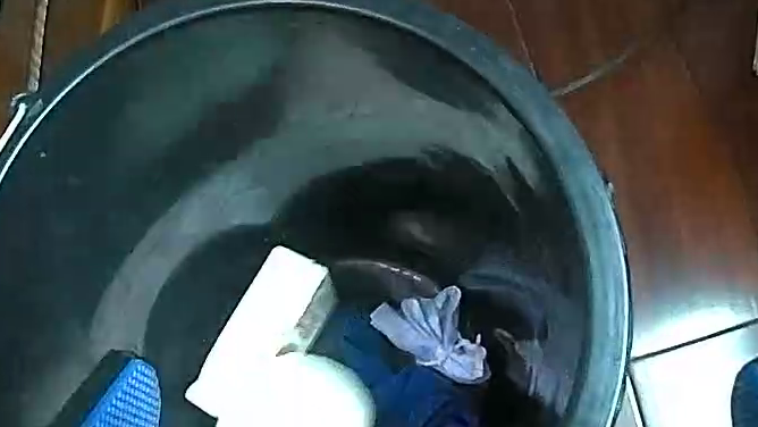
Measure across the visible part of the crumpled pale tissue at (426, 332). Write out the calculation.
Real size ≈ 5.3 cm
Endpoints: (411, 296), (445, 377)
Size in pixels = √((445 - 411)² + (377 - 296)²) = 88 px
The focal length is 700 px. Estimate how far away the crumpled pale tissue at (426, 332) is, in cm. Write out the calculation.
Distance = focal length × real size / size in pixels = 700 × 5.3 / 88 = 42.2 cm
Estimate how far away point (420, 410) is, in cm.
39.9
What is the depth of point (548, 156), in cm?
22.7
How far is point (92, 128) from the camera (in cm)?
26.4
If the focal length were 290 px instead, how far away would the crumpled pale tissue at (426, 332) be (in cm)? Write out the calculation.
Distance = focal length × real size / size in pixels = 290 × 5.3 / 88 = 17.5 cm
